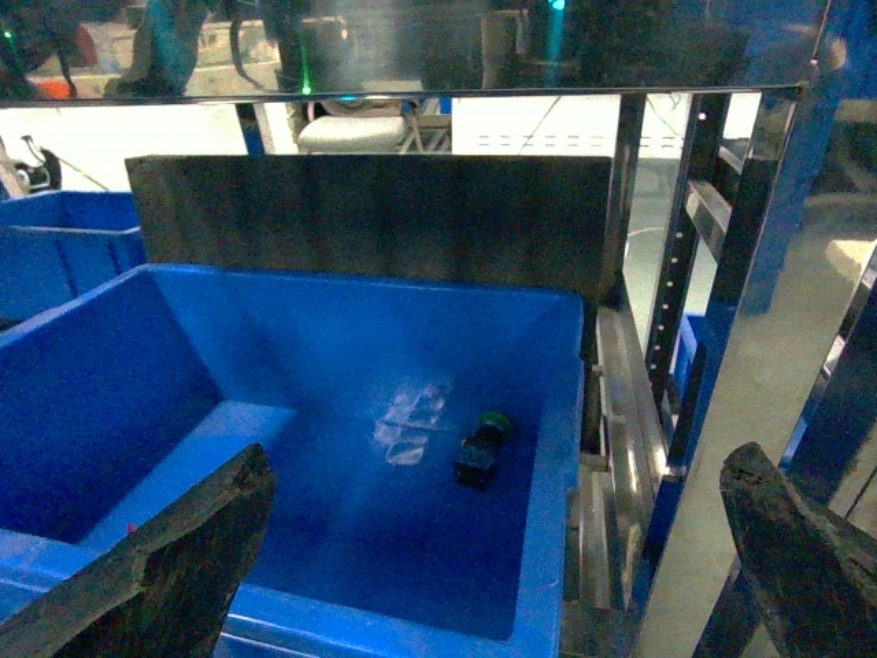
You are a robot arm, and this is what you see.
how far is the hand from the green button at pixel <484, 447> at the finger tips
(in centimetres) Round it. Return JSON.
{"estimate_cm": 43}
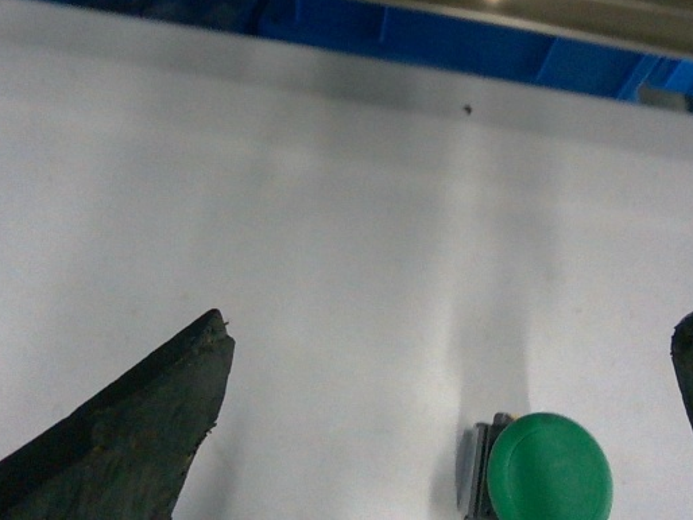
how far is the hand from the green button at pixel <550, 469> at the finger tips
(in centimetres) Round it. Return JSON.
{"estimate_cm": 9}
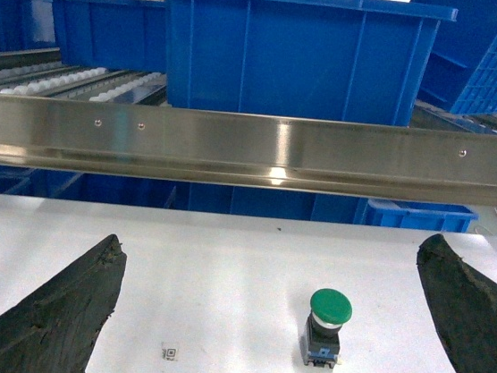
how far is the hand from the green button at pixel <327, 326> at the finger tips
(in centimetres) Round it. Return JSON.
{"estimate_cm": 25}
